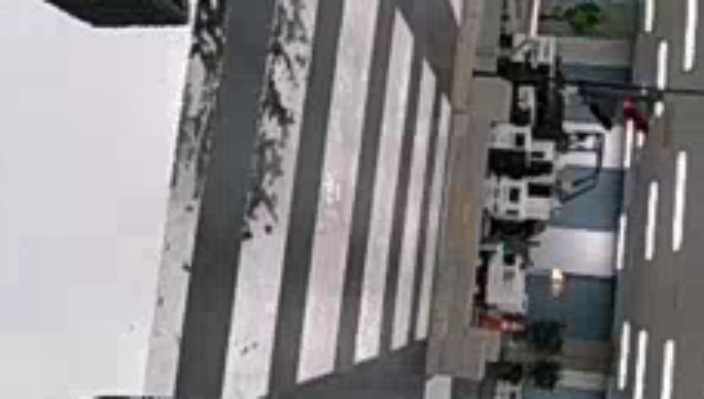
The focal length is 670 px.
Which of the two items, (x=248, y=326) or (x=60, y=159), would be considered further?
(x=248, y=326)

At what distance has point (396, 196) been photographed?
4.693 metres

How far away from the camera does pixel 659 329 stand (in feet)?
28.235

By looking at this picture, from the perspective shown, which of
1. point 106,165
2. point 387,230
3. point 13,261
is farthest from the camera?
point 387,230

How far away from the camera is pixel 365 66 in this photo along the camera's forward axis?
3.748m

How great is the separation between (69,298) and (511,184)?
28.913 ft

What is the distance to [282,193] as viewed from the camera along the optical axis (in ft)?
9.238

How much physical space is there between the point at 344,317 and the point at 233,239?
147.7 centimetres

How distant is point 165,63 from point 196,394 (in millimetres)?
1836

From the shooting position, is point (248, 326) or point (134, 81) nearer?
point (134, 81)

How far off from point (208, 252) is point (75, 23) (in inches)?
70.92

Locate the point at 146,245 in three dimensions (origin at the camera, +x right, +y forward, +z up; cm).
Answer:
(-18.3, 63.3, -4.2)

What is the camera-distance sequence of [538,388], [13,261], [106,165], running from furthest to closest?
[538,388] > [106,165] > [13,261]

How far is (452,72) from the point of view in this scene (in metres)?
6.357

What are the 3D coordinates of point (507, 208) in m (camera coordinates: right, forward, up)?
(2.171, 9.130, -0.131)

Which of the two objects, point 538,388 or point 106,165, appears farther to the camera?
point 538,388

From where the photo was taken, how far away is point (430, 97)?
550.4cm

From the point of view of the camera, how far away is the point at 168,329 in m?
2.092

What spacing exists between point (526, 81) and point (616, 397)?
6933 millimetres

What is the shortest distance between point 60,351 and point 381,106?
3.641 m

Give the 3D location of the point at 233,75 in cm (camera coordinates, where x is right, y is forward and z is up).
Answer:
(-39.2, 233.5, 41.6)

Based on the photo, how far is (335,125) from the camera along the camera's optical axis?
3.349 metres

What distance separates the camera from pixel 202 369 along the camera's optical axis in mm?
2304
